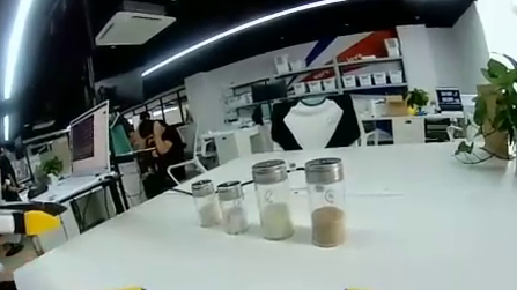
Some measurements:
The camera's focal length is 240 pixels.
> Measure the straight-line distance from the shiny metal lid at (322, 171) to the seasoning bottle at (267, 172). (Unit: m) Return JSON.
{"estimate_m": 0.085}
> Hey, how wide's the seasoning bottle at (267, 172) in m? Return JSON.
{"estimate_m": 0.049}
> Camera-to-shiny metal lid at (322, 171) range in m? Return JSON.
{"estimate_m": 0.310}
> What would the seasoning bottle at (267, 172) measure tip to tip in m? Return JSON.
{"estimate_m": 0.129}
